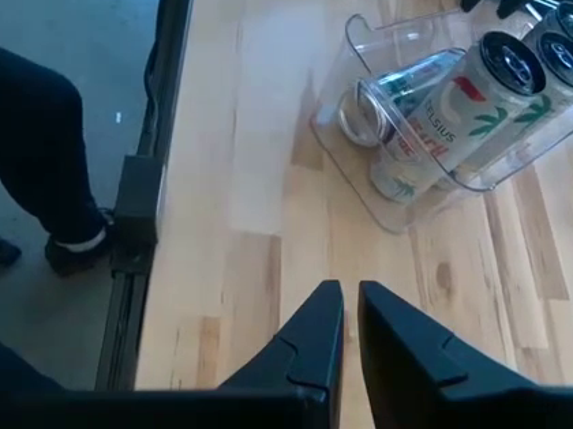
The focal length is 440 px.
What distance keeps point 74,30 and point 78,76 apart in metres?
0.180

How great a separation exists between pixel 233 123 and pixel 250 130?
1.5 centimetres

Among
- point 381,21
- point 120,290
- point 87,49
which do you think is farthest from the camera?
point 87,49

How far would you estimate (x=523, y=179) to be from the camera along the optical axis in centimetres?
48.5

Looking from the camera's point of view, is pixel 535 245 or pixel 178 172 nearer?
pixel 178 172

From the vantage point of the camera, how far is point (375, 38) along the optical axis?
19.90 inches

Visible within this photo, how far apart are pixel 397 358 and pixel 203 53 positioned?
0.394 metres

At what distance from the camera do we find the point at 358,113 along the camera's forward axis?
44.3 cm

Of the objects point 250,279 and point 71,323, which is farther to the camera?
point 71,323

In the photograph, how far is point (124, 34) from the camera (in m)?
1.462

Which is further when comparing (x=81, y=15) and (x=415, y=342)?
(x=81, y=15)

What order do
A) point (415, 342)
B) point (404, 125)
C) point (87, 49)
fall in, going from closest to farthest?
point (415, 342) → point (404, 125) → point (87, 49)

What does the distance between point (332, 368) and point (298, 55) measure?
16.95 inches

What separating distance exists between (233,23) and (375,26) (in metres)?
0.175

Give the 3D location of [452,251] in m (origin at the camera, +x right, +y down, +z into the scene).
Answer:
(0.156, 0.035, 0.408)

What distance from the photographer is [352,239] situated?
37.8 centimetres

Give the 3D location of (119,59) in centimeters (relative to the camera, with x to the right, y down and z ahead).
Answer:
(-51.7, -48.4, 141.6)

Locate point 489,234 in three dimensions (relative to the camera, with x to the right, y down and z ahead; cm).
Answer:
(20.3, 2.1, 43.2)

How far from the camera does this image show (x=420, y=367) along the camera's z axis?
0.205 feet

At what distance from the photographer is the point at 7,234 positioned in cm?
109.8

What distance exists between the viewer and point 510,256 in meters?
0.428

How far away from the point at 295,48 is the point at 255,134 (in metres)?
0.123

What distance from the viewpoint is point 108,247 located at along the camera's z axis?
112.2cm
